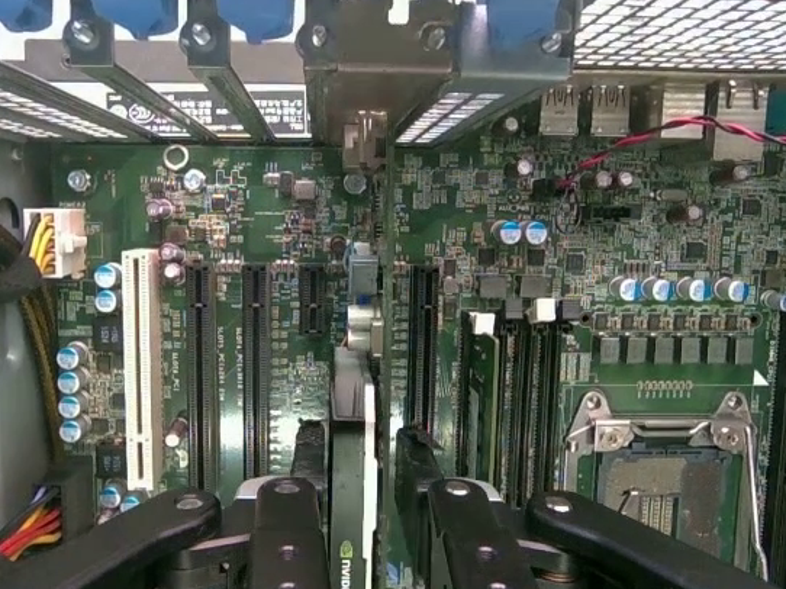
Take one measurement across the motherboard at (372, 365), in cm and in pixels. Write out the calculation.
True size ~ 27.1 cm
Endpoints: (61, 379), (778, 349)
Size in the image = sqrt((778 - 61)**2 + (379 - 349)**2) = 718 px
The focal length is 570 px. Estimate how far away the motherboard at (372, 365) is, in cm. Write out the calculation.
Depth = focal length * true size / size in the image = 570 * 27.1 / 718 = 21.5 cm
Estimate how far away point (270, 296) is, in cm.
21.2
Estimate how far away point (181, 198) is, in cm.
20.8
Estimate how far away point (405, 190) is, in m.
0.21
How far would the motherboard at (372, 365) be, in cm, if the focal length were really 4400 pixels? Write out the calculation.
Depth = focal length * true size / size in the image = 4400 * 27.1 / 718 = 166.1 cm
